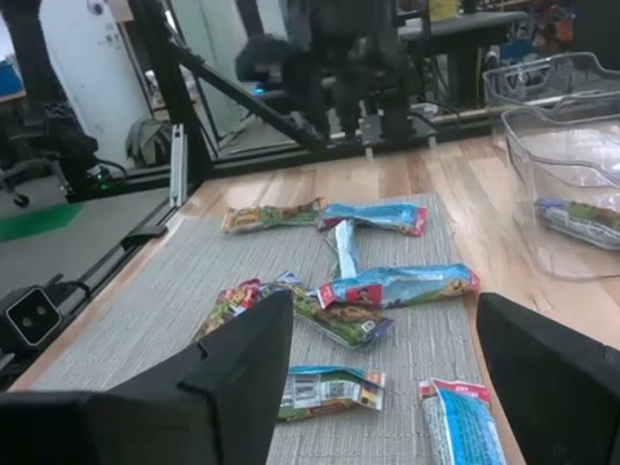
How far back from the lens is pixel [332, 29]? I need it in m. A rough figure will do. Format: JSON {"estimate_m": 0.42}
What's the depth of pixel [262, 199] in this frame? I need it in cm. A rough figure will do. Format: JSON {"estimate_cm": 65}
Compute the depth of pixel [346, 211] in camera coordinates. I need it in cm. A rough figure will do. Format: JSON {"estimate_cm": 48}
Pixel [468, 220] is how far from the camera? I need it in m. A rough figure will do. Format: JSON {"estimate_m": 0.45}
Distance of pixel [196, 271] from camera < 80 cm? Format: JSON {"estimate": true}
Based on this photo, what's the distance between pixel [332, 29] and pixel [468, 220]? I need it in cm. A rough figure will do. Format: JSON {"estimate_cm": 25}
